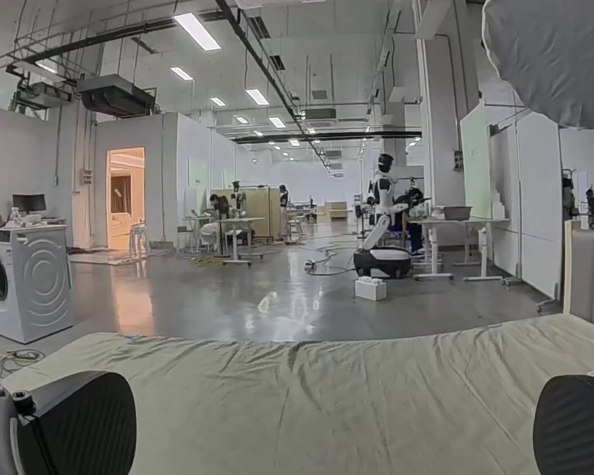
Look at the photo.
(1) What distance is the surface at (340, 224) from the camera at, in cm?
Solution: About 739.4 centimeters.
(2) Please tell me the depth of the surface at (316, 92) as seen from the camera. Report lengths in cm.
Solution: About 791.1 centimeters.
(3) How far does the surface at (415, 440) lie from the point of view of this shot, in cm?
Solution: About 63.7 centimeters.
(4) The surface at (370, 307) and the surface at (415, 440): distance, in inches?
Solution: About 104.0 inches.
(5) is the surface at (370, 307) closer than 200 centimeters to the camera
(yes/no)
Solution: No.
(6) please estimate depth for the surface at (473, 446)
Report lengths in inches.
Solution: About 22.8 inches.
